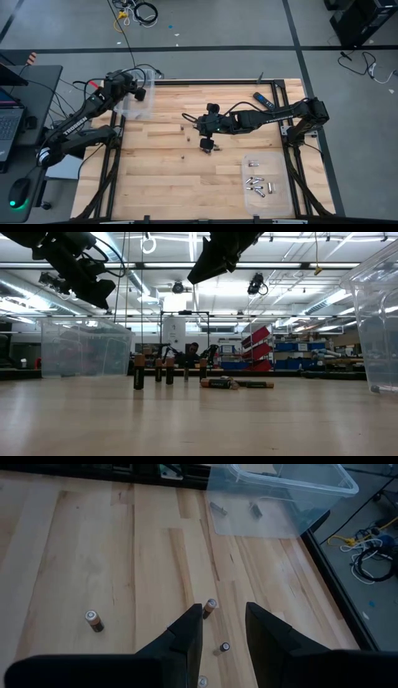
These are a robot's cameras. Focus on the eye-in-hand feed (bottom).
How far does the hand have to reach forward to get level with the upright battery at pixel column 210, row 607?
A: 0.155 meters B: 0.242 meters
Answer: A
